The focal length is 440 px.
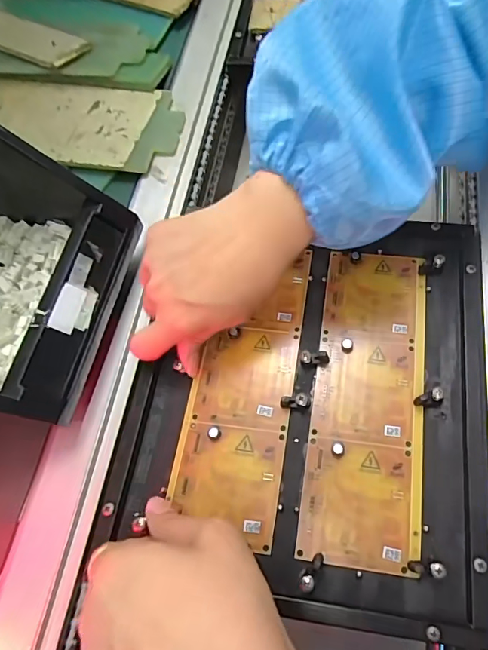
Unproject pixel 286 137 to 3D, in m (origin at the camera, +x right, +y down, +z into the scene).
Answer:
(0.024, -0.105, 0.242)

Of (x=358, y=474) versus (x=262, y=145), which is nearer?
(x=262, y=145)

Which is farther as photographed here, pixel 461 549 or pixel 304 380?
pixel 304 380

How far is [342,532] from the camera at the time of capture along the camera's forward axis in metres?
0.266

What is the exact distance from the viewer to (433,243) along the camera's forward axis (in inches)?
12.67

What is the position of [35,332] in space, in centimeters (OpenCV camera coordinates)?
(-12.4, 0.4, 28.4)

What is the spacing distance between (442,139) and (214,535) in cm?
24.2

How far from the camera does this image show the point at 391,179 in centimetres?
23.7

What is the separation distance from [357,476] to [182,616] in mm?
134

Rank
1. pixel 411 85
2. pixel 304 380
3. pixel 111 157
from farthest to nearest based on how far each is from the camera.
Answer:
pixel 111 157 > pixel 304 380 > pixel 411 85

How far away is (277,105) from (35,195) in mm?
208

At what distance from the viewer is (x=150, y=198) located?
38.6cm

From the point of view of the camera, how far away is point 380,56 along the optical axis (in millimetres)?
222

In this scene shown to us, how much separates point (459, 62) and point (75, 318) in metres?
0.270

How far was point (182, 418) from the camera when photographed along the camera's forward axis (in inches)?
12.46

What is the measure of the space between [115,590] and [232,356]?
158 mm

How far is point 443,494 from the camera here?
0.859 feet

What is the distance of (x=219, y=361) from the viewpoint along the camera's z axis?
321 millimetres

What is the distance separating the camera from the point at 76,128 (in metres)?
0.405

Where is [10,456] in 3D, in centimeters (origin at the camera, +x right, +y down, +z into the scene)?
(-15.2, 8.7, 31.6)

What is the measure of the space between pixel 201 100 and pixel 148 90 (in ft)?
0.158

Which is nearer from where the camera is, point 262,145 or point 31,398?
point 262,145

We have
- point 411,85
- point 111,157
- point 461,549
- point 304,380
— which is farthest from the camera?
point 111,157
